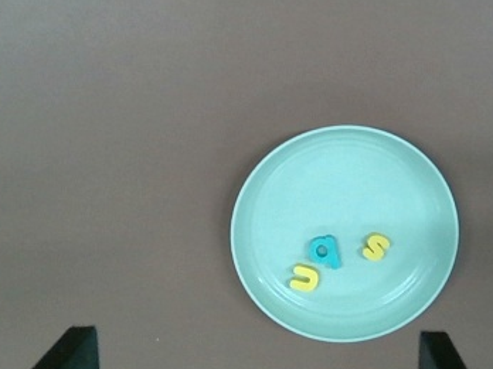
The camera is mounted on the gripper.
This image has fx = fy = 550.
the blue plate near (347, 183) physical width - 198 mm
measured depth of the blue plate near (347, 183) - 491 mm
